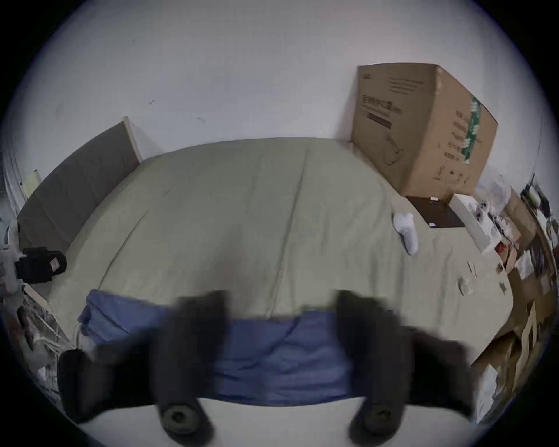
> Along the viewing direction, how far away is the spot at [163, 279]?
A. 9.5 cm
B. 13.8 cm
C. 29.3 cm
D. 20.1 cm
C
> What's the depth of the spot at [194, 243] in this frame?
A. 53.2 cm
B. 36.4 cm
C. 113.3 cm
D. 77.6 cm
B
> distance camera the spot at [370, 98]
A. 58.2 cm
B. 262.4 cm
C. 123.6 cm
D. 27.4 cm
A
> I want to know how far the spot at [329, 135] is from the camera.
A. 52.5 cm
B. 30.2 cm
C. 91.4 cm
C
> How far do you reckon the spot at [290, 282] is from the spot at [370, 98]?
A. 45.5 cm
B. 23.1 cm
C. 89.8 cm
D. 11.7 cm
C
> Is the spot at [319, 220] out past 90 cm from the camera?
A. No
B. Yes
A
